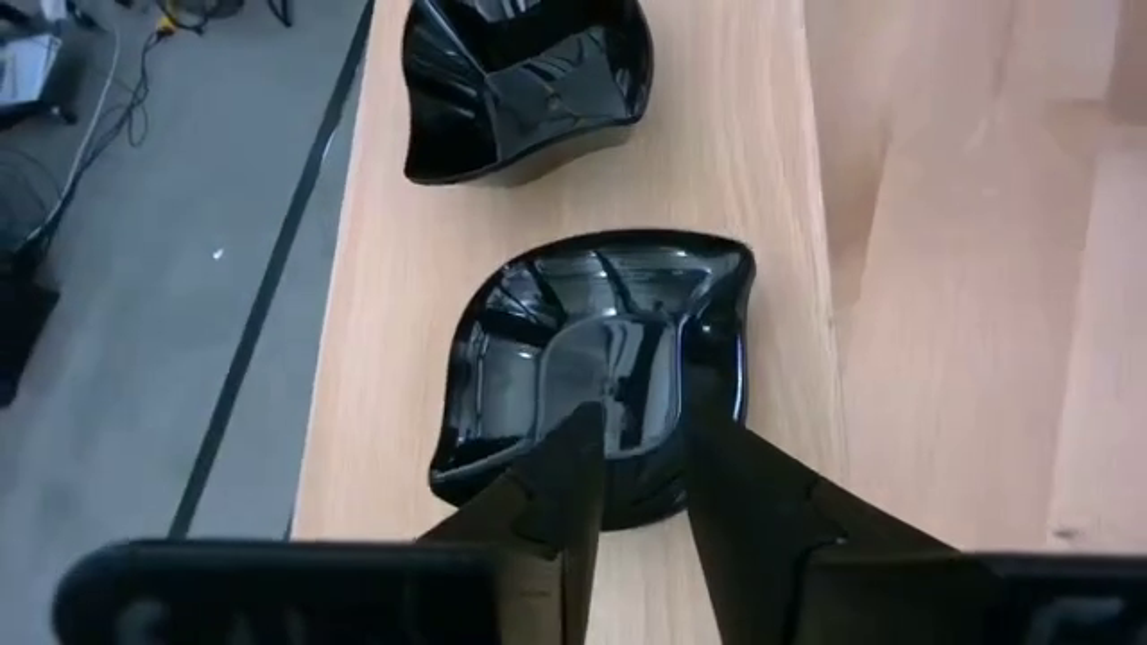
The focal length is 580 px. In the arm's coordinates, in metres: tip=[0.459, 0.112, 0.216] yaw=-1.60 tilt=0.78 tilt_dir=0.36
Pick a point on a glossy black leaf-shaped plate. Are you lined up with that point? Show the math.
Glossy black leaf-shaped plate: pixel (603, 323)
Spot straight below the gripper: (746, 503)
Gap right in the picture ≈ -0.018 m
Gap up in the picture ≈ 0.038 m
Picture right, in the arm's axes = (cos(yaw), sin(yaw)) = (cos(-1.60), sin(-1.60)) = (-0.029, -1.000)
Picture up, in the arm's axes = (-sin(yaw), cos(yaw)) = (1.000, -0.029)
Move = gap right × picture right + gap up × picture up = -0.018 × (-0.029, -1.000) + 0.038 × (1.000, -0.029) = (0.039, 0.017) m
Goal = tip + move = (0.459, 0.112) + (0.039, 0.017) = (0.498, 0.129) m
Length of the move = √(0.039² + 0.017²) = 0.043 m
Lined up (within 0.02 m)? 0.043 ≥ 0.02, so no
